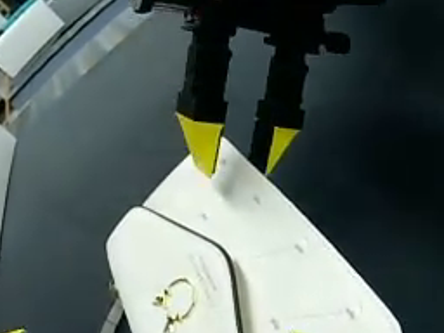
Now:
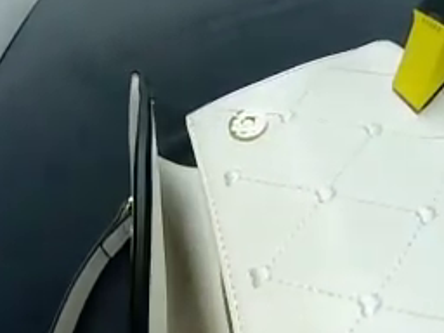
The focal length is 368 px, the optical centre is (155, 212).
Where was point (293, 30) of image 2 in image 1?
hidden
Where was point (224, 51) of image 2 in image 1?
[154, 164]
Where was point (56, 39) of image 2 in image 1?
[39, 183]
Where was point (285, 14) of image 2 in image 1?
hidden
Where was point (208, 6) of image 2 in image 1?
[138, 121]
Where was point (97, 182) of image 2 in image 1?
[96, 297]
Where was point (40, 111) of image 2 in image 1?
[46, 252]
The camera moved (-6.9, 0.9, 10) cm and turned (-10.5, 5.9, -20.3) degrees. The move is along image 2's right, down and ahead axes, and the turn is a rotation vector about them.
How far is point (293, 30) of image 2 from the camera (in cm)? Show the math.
In image 1: hidden, so can't triangulate
Depth by eye ≈ 27.9 cm
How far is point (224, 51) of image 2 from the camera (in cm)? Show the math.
In image 1: (154, 164)
Lens distortion: too large to triangulate
Depth by eye ≈ 29.2 cm
